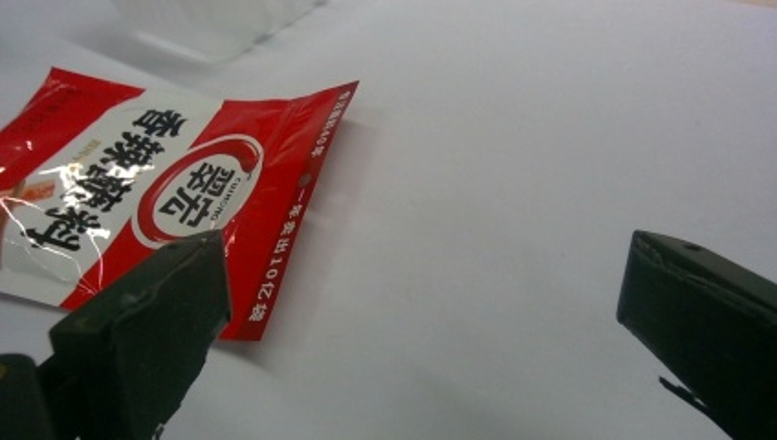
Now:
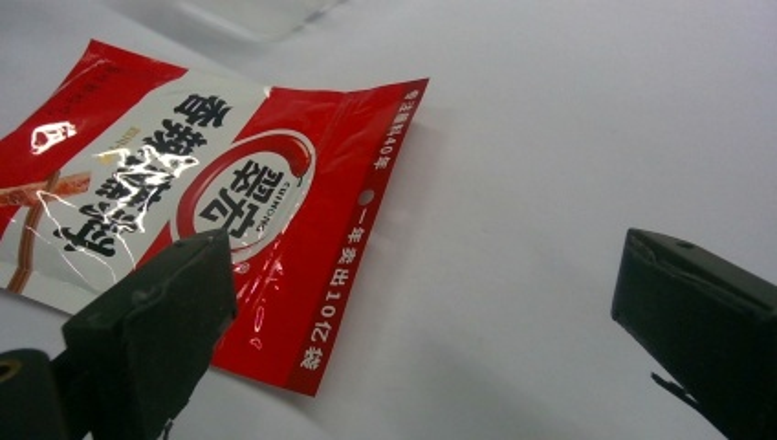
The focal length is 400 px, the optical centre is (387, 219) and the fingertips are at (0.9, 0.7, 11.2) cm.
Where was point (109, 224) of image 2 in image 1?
[73, 223]
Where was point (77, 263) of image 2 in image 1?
[43, 258]
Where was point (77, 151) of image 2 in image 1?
[42, 162]
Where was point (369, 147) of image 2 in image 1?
[307, 140]
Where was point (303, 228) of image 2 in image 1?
[251, 212]
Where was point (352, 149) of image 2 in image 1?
[294, 144]
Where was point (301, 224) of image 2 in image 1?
[250, 209]
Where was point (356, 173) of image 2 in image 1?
[296, 162]
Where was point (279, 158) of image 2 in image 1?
[231, 159]
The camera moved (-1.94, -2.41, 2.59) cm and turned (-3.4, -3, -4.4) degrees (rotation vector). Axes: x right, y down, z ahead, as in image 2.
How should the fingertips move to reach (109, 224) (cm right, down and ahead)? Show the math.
Same point in image 1: (73, 223)
Lens distortion: small
Without the rotation = (73, 223) rotated by (3.4, 3, 4.4) degrees = (106, 177)
Disparity in y = 177 - 224 = -47 px
Pixels from centre = 177 - 219 = -42 px
Depth = (focal length * move down - pixels from centre * move ahead) / disparity = (400 * (-2.41) - (-42) * 2.59) / (-47) = (-964 - (-108.78)) / (-47) = -855.22 / (-47) = 18.2 cm
Right of the camera ~ -12.8 cm
Down from the camera ~ 0.2 cm
Offset = (right, down, depth) - fingertips = (-12.8, 0.2, 18.2) - (0.9, 0.7, 11.2) = (-13.7, -0.5, 7.0) cm
Between the fingers? no
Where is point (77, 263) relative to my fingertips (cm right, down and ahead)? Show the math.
Same point in image 1: (43, 258)
Lens distortion: small
Without the rotation = (43, 258) rotated by (3.4, 3, 4.4) degrees = (78, 209)
Disparity in y = 209 - 263 = -54 px
Pixels from centre = 209 - 219 = -10 px
Depth = (focal length * move down - pixels from centre * move ahead) / disparity = (400 * (-2.41) - (-10) * 2.59) / (-54) = (-964 - (-25.9)) / (-54) = -938.1 / (-54) = 17.4 cm
Right of the camera = (x - centre x) * depth / focal length = (77 - 387) * 17.4 / 400 = -13.5 cm
Down from the camera = (y - centre y) * depth / focal length = (263 - 219) * 17.4 / 400 = 1.9 cm
Offset = (right, down, depth) - fingertips = (-13.5, 1.9, 17.4) - (0.9, 0.7, 11.2) = (-14.4, 1.2, 6.2) cm
Between the fingers? no
